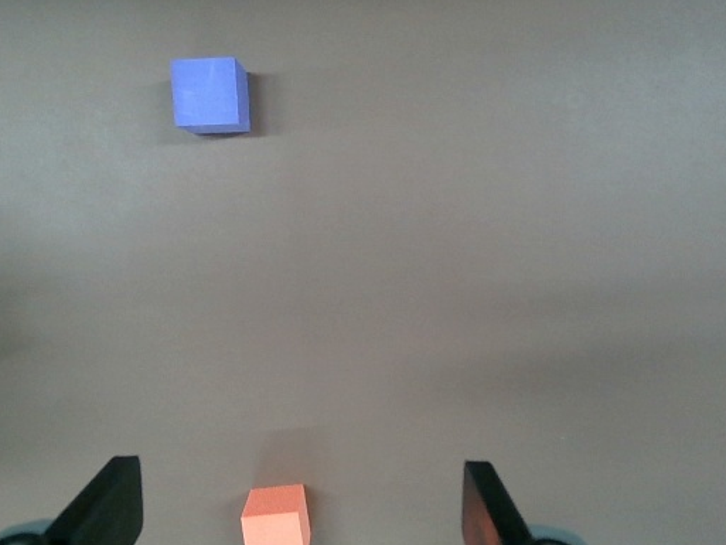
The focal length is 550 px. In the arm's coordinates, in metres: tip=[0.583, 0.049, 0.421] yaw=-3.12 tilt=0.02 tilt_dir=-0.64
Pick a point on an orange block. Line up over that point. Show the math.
Orange block: at (275, 515)
Spot straight below the gripper: (335, 286)
Offset right in the picture ≈ -0.065 m
Offset up in the picture ≈ -0.233 m
Picture right, in the arm's axes = (cos(yaw), sin(yaw)) = (cos(-3.12), sin(-3.12)) = (-1.000, -0.022)
Picture up, in the arm's axes = (-sin(yaw), cos(yaw)) = (0.022, -1.000)
Move = offset right × picture right + offset up × picture up = -0.065 × (-1.000, -0.022) + (-0.233) × (0.022, -1.000) = (0.060, 0.234) m
Target = tip + move = (0.583, 0.049) + (0.060, 0.234) = (0.643, 0.283) m
Length of the move = √(0.060² + 0.234²) = 0.242 m
Already lined up (within 0.02 m)? 0.242 ≥ 0.02, so no
